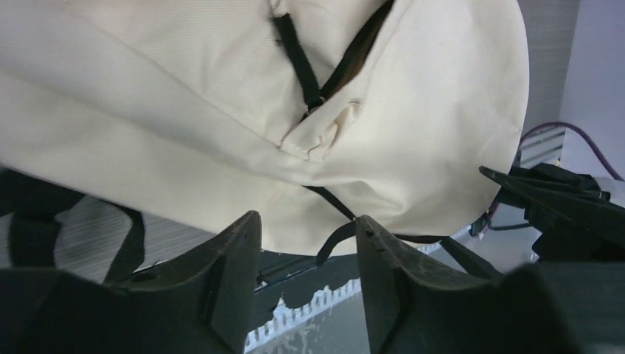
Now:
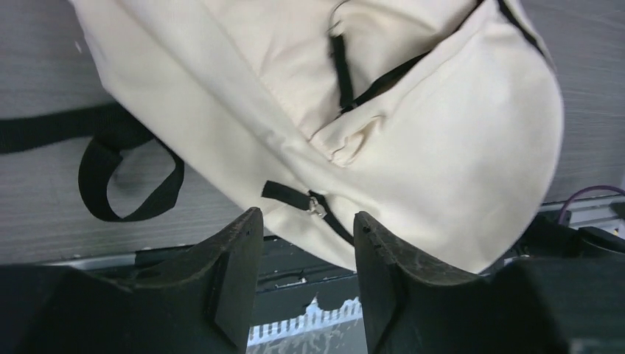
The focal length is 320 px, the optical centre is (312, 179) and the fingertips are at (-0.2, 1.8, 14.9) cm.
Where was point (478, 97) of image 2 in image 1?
[443, 34]
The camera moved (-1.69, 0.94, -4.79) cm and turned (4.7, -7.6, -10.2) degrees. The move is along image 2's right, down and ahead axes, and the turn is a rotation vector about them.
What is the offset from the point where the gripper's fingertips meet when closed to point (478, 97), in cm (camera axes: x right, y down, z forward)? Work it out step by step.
Same point in image 1: (443, 34)
Lens distortion: too large to triangulate
Depth ≈ 30.7 cm
Right of the camera ≈ 16.2 cm
Down from the camera ≈ -7.9 cm
From the fingertips = (right, down, depth) − fingertips = (16.2, -7.9, 30.7) − (-0.2, 1.8, 14.9) = (16.4, -9.7, 15.8) cm
Would the fingertips close on that exact spot? no
